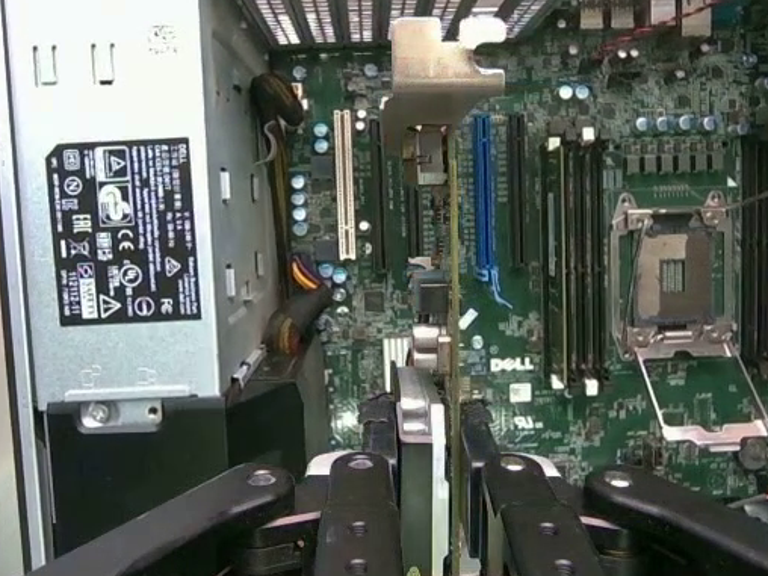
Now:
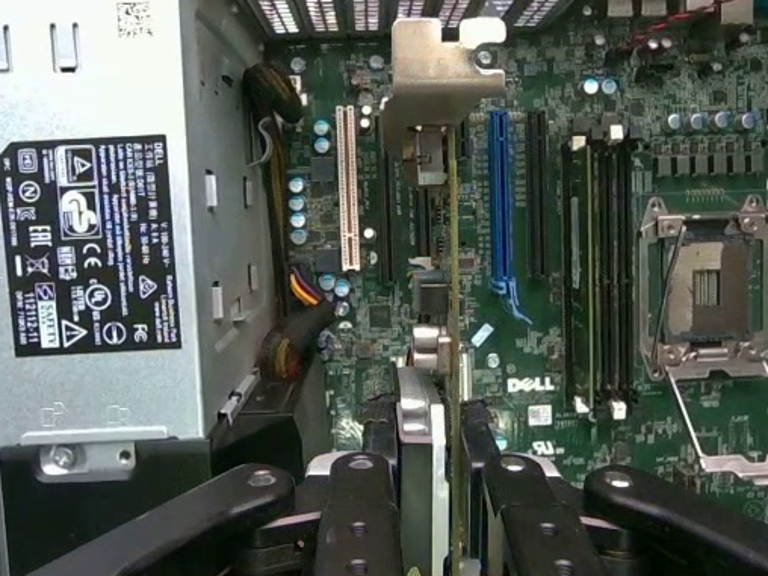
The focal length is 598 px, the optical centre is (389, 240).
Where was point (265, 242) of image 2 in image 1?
[270, 233]
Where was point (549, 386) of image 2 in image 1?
[529, 365]
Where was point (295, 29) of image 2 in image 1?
[297, 41]
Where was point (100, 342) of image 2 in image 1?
[132, 314]
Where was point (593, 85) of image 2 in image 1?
[567, 91]
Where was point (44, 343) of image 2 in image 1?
[85, 315]
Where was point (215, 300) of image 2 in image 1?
[228, 280]
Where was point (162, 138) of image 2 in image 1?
[185, 140]
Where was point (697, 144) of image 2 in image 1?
[663, 144]
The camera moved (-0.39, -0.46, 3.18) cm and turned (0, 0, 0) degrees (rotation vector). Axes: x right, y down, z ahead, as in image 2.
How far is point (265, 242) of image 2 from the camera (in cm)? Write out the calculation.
Same point in image 1: (270, 233)
Lens distortion: small
Without the rotation = (270, 233) rotated by (0, 0, 0) degrees = (270, 233)
Parallax in y = 233 - 242 = -9 px, too small to triangulate
Estimated depth: about 29.9 cm
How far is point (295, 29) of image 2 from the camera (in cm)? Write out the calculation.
Same point in image 1: (297, 41)
Lens distortion: small
Without the rotation = (297, 41) rotated by (0, 0, 0) degrees = (297, 41)
Parallax in y = 41 - 29 = 12 px
Pixels from centre = 41 - 240 = -199 px
Depth = (focal length * move down - pixels from centre * move ahead) / parallax = (598 * (-0.46) - (-199) * 3.18) / 12 = (-275.08 - (-632.82)) / 12 = 357.74 / 12 = 29.8 cm
